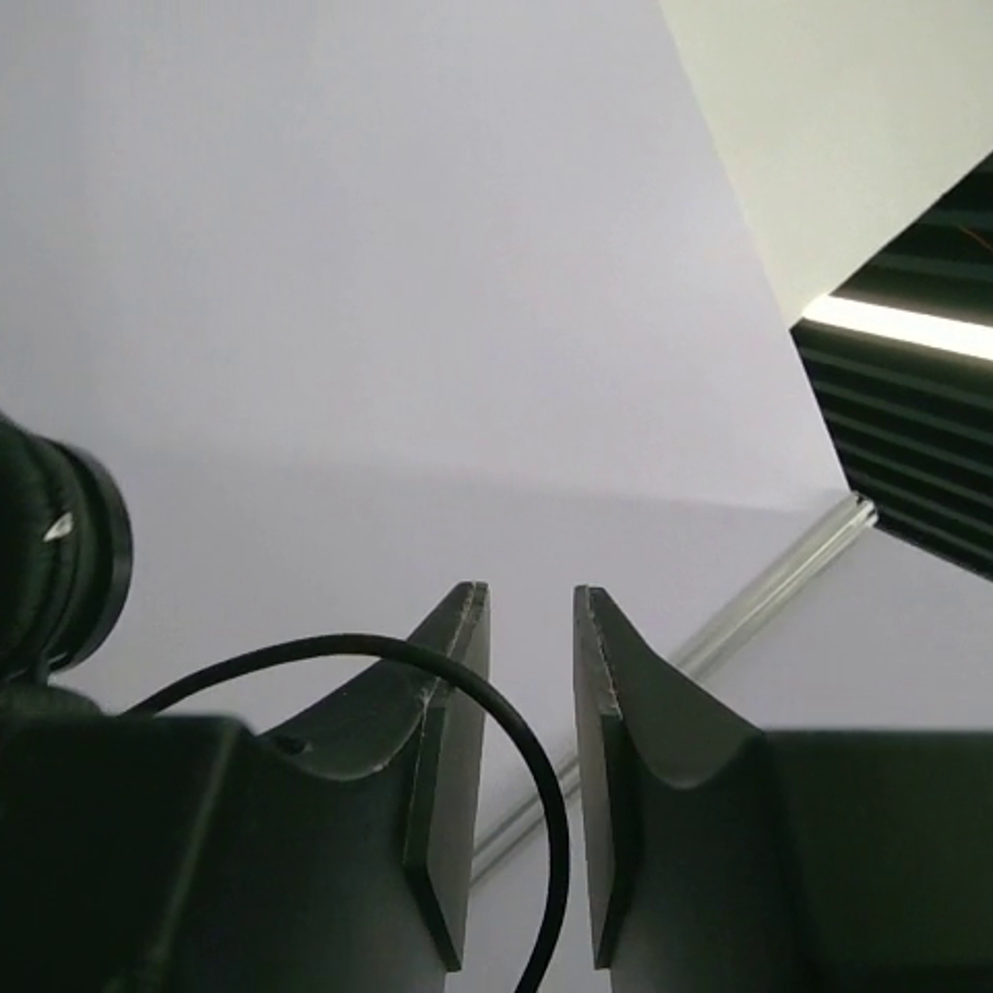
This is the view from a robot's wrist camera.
Prompt: Would the gripper have to move left or right to meet the headphones @ (x=3, y=522)?
Response: left

